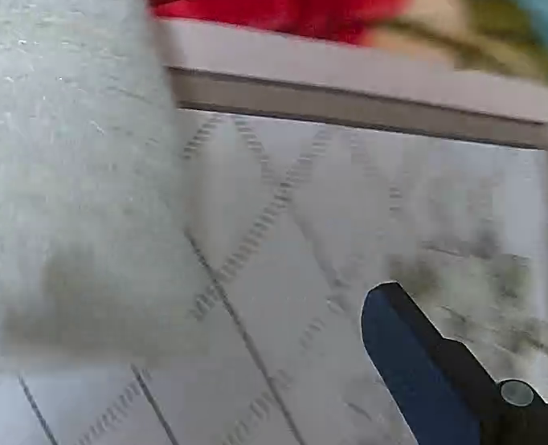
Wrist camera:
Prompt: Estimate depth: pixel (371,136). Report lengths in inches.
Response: 9.2in

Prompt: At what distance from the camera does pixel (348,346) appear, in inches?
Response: 8.4in

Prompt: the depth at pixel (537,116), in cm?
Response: 26.5cm

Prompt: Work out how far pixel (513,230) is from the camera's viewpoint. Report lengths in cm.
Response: 24.6cm

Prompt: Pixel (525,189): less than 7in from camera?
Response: No

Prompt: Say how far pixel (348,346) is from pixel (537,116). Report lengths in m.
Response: 0.178m

